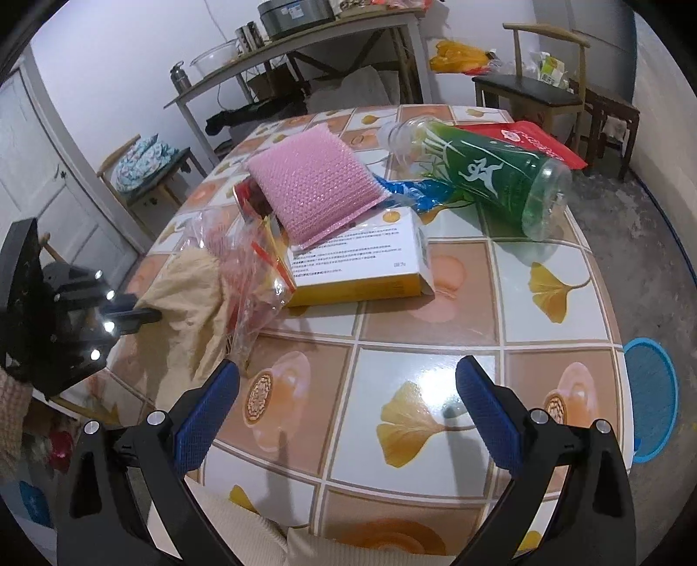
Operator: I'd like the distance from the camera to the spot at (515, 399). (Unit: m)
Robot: roughly 0.074 meters
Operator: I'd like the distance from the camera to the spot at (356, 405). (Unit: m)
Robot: roughly 0.158 meters
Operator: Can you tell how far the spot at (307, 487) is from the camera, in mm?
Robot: roughly 133 millimeters
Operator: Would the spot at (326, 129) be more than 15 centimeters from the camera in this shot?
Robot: yes
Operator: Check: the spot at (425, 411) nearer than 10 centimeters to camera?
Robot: no
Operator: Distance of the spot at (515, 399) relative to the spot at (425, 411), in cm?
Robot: roughly 8.0 centimeters
